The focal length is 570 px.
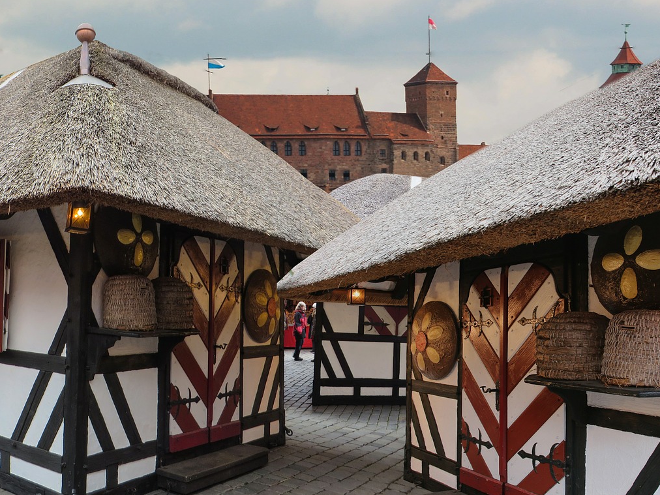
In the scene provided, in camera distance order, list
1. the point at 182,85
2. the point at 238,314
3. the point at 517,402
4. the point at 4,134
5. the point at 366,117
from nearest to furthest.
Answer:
the point at 517,402 < the point at 4,134 < the point at 238,314 < the point at 182,85 < the point at 366,117

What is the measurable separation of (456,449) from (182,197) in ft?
9.95

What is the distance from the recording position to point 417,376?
5.28m

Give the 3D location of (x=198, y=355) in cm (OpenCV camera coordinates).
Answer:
(-127, 104, 554)

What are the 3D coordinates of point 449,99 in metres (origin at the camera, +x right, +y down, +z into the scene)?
(10.45, -13.00, 50.21)

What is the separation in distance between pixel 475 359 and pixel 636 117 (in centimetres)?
229

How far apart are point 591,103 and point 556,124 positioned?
0.89 feet

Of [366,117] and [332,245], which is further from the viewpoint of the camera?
[366,117]

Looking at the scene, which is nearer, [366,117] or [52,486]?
[52,486]

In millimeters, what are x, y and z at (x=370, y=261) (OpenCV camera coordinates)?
(284, 97, 4053)

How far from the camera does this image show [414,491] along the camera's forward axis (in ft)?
16.6

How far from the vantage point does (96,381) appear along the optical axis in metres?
4.58

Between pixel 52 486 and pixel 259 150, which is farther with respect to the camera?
pixel 259 150

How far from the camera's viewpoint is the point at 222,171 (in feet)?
19.5

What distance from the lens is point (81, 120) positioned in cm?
443

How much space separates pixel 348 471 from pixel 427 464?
0.93 metres

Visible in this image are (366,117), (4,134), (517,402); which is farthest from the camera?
(366,117)

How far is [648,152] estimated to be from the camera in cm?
247

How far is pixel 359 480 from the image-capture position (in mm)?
5381

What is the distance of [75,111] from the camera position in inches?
179

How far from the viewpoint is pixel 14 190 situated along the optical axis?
13.1 ft

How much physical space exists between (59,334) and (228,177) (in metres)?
2.26

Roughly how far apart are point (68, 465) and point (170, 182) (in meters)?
2.33
